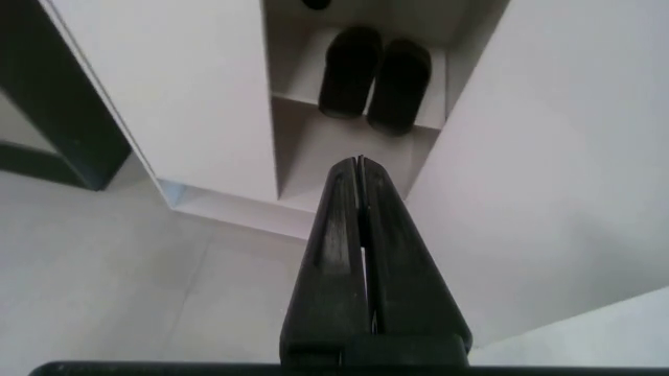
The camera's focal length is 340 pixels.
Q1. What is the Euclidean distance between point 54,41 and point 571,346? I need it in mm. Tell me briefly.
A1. Best guess: 1118 millimeters.

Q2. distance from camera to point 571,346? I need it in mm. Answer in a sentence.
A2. I'd estimate 641 millimeters.

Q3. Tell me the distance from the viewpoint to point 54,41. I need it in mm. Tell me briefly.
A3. Roughly 626 millimeters.

